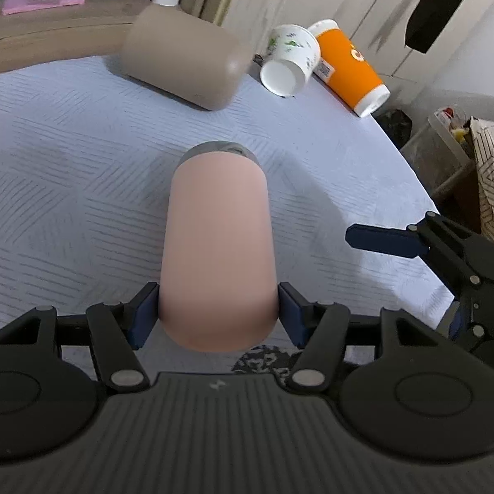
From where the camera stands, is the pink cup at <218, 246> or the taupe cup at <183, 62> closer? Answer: pink cup
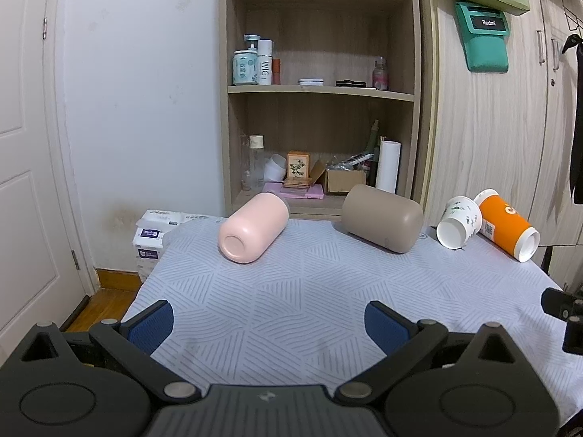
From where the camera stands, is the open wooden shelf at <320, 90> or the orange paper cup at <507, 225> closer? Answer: orange paper cup
